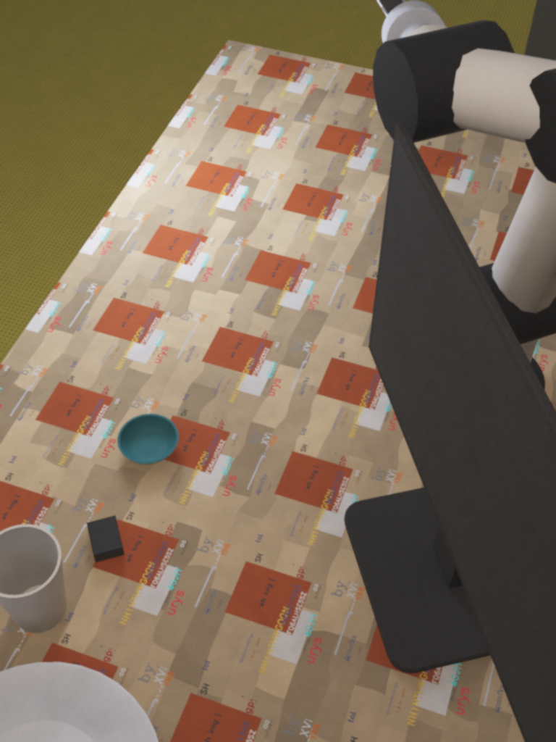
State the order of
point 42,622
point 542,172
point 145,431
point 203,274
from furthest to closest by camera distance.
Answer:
1. point 203,274
2. point 145,431
3. point 42,622
4. point 542,172

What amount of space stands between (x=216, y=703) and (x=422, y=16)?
0.80m

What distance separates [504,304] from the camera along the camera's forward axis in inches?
43.06

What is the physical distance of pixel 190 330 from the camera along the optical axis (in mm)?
1357

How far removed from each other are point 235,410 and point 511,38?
2309 millimetres

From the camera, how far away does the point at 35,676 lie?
1019mm

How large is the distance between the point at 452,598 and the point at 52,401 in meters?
0.58

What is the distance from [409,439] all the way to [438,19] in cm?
48.5

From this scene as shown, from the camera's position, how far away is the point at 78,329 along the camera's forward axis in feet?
4.45

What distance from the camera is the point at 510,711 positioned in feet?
3.34

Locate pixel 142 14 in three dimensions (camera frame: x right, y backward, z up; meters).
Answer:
(-0.451, -3.187, 1.183)

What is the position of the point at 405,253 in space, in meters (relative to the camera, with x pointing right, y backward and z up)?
(0.133, -0.996, 0.121)

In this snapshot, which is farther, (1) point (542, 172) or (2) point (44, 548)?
(2) point (44, 548)

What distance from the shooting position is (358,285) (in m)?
1.42

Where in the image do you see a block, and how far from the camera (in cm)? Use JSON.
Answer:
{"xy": [105, 538], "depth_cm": 112.6}

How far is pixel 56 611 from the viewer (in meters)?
1.05

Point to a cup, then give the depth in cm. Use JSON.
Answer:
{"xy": [27, 572], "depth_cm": 108.2}

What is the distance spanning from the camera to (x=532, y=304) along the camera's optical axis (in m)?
1.09

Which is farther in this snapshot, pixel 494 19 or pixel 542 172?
pixel 494 19
